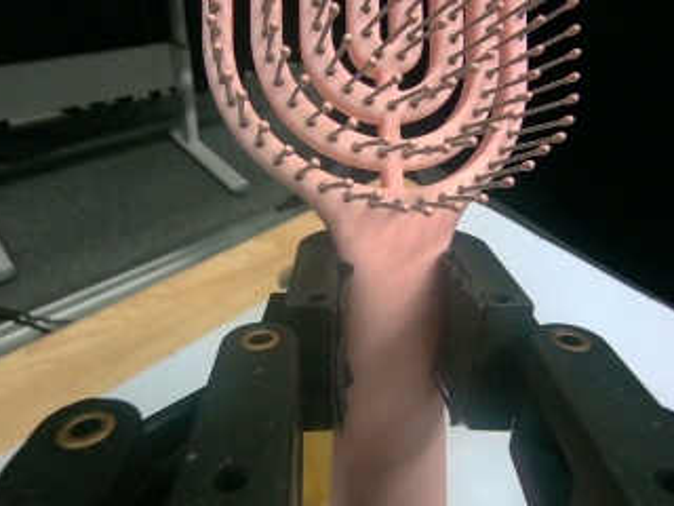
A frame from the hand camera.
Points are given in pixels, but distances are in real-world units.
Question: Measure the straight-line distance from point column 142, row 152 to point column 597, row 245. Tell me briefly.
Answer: It's about 1.65 m.

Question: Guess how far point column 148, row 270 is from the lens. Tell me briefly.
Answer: I'd say 1.33 m.

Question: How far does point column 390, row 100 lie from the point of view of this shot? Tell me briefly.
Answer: 0.09 m from the camera.

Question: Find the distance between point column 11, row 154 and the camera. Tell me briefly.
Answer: 1.69 m or so.

